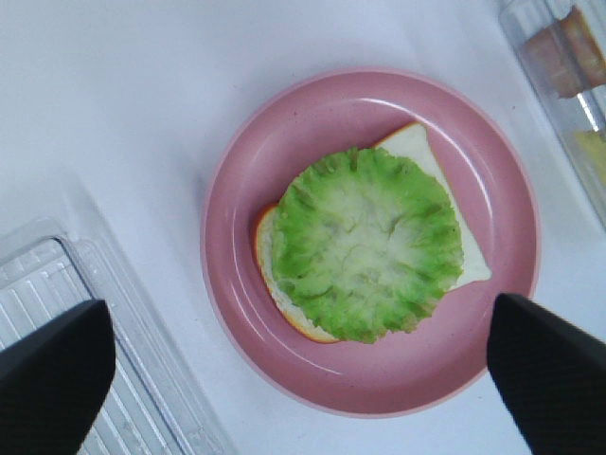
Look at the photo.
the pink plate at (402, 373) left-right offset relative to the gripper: 7 centimetres to the right
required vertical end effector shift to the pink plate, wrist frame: 14 centimetres down
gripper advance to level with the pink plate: 14 centimetres
